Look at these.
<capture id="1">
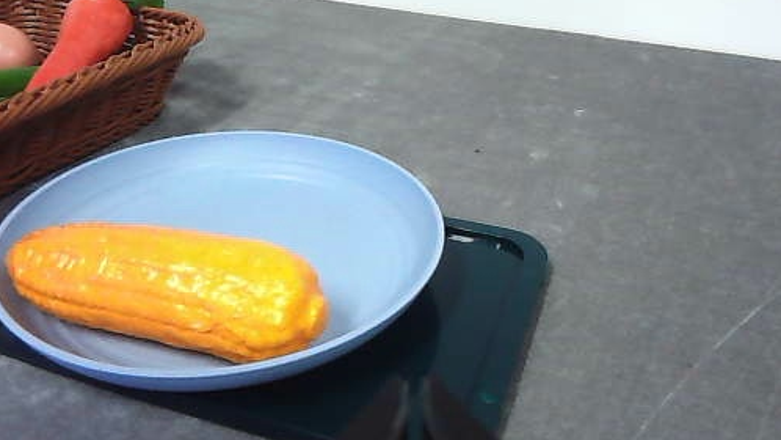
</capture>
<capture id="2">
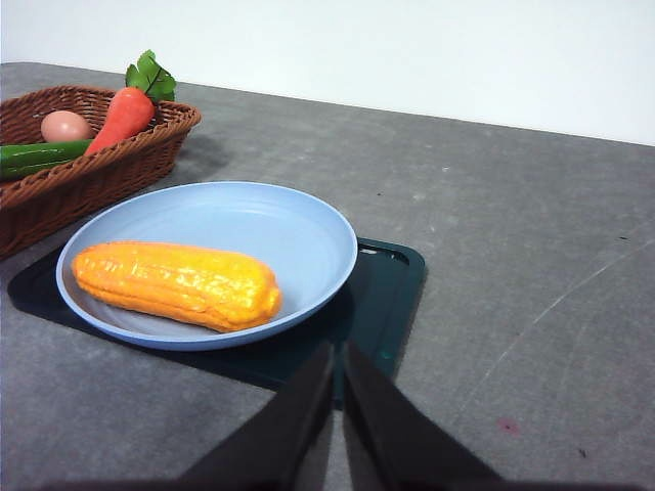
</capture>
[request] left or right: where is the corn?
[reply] left
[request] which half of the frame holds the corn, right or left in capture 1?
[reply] left
